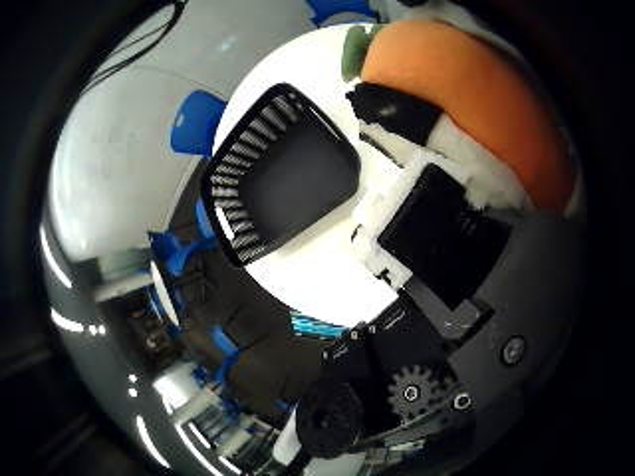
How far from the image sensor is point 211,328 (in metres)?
2.40

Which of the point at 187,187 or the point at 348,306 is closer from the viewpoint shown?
the point at 348,306

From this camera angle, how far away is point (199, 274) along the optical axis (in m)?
2.12

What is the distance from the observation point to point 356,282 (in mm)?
352

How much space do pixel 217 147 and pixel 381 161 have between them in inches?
24.19

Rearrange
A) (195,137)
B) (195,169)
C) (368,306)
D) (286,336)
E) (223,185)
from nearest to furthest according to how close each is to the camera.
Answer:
1. (368,306)
2. (223,185)
3. (195,137)
4. (286,336)
5. (195,169)

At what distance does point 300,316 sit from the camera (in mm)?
517

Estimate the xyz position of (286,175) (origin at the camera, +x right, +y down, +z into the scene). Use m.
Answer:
(-0.076, -0.158, 0.384)

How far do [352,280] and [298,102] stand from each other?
1.446 ft

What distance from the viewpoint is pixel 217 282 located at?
77.28 inches

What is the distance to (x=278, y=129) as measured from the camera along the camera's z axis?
35.0cm

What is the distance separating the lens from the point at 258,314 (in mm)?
1688

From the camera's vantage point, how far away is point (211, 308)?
2.21 meters

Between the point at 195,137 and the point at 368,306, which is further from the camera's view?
the point at 195,137

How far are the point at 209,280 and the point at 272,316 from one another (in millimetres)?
1284

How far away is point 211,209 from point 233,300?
2.01 m

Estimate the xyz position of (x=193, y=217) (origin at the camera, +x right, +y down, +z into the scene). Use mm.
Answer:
(-1987, -281, 2024)

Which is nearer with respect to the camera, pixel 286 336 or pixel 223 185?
pixel 223 185

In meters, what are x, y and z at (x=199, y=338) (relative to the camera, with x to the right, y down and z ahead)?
(-3.256, 2.937, 2.959)

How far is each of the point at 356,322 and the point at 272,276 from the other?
28.0 cm

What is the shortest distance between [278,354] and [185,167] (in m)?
3.12

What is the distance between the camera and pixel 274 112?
0.959 feet

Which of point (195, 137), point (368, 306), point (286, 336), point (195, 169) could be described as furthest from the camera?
point (195, 169)
